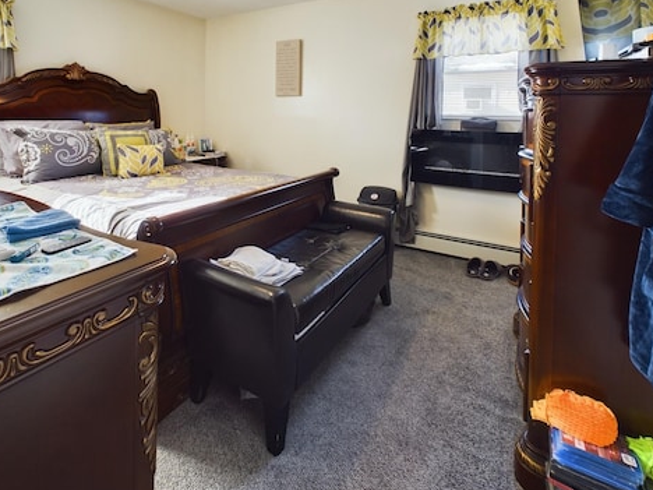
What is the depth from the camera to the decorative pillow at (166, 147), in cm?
386.1
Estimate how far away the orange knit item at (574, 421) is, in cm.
128.4
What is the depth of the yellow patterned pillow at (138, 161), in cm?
329.3
